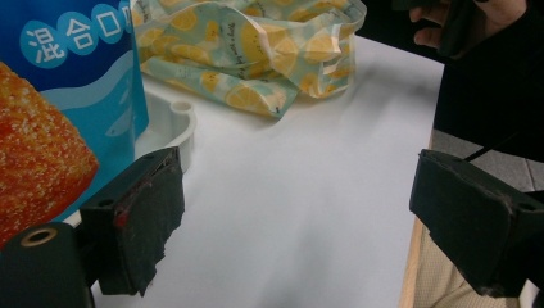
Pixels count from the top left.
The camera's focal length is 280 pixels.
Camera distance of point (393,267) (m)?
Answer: Roughly 0.169 m
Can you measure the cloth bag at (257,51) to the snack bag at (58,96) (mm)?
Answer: Roughly 181 mm
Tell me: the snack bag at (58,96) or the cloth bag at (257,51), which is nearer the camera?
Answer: The snack bag
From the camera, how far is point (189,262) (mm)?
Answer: Roughly 153 mm
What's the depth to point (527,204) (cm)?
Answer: Roughly 6.3 cm
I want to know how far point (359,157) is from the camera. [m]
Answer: Roughly 0.243 m
